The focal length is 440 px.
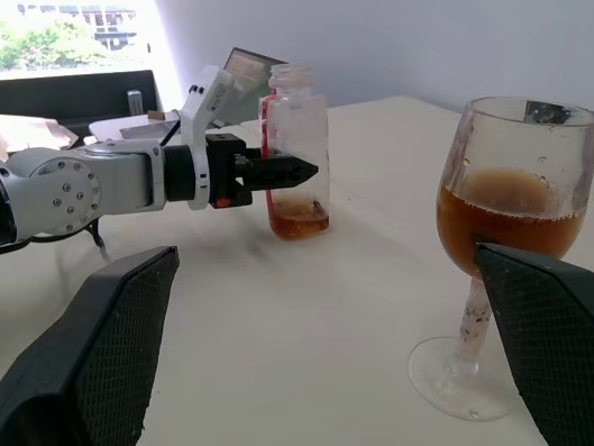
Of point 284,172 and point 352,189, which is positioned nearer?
point 284,172

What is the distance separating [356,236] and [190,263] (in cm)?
15.8

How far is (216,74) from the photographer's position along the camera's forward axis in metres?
0.34

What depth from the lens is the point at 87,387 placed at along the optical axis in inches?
2.34

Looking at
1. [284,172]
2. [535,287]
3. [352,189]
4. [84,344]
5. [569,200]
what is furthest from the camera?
[352,189]

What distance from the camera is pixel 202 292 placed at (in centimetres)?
35.2

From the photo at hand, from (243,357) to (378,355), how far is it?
0.09 m

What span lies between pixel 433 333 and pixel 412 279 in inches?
2.50

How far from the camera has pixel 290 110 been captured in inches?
14.60

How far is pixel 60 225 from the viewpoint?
307 millimetres

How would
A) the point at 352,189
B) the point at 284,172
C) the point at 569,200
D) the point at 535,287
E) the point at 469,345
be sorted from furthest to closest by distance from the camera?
the point at 352,189
the point at 284,172
the point at 469,345
the point at 569,200
the point at 535,287

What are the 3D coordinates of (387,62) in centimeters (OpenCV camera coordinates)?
(17.5, -30.9, 85.1)

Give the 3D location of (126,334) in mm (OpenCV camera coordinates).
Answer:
(-28, 18, 72)

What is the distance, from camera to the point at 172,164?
35.0cm

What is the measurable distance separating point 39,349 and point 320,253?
1.137 ft

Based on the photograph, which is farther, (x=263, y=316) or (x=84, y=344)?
(x=263, y=316)

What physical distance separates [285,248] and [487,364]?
0.19m

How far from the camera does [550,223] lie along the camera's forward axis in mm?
196

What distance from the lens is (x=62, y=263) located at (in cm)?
38.4

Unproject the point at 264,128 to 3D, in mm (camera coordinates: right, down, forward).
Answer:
(-29, -83, 388)

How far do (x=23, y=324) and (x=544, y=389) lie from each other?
349 mm

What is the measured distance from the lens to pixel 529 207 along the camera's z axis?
0.20 meters

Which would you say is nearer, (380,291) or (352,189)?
(380,291)
